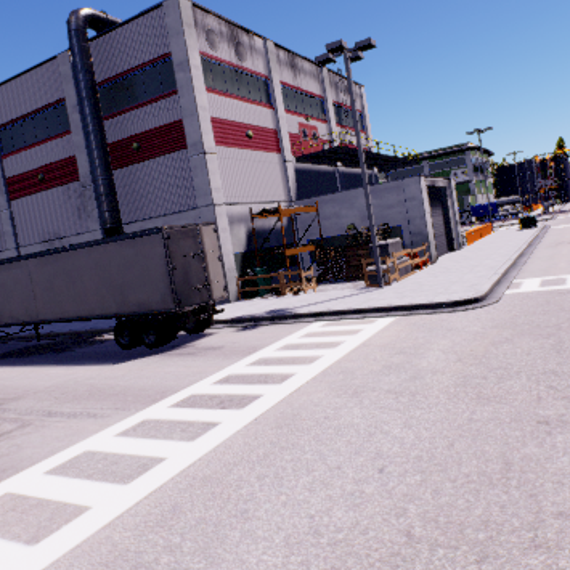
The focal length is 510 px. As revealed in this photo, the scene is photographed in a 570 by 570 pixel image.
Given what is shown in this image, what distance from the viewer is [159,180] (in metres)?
26.5

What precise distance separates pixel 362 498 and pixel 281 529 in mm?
966

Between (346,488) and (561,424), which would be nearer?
(346,488)

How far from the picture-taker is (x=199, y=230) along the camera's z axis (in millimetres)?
17082

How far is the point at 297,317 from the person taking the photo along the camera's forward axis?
1836 cm

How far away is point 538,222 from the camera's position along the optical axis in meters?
59.7

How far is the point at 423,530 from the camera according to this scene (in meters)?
5.03

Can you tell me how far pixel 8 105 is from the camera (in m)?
31.5

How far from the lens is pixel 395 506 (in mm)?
5522

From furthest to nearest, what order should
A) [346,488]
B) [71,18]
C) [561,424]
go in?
[71,18], [561,424], [346,488]

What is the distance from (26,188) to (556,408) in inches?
1283

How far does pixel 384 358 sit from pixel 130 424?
546cm

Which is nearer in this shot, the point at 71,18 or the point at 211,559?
the point at 211,559

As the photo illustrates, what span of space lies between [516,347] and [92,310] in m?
14.4

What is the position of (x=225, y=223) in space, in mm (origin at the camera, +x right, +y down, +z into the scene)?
(-2986, -3096, 25560)

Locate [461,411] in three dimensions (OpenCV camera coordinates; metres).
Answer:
(2.64, 1.88, 7.76)

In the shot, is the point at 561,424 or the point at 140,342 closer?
the point at 561,424

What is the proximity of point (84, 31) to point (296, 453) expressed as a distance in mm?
25960

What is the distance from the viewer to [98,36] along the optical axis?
2684cm

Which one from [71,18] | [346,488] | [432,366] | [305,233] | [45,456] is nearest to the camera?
[346,488]

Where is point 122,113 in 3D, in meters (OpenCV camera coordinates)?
(-8.65, -9.19, 27.06)

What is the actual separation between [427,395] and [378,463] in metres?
2.46

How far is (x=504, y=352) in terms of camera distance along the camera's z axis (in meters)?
10.4
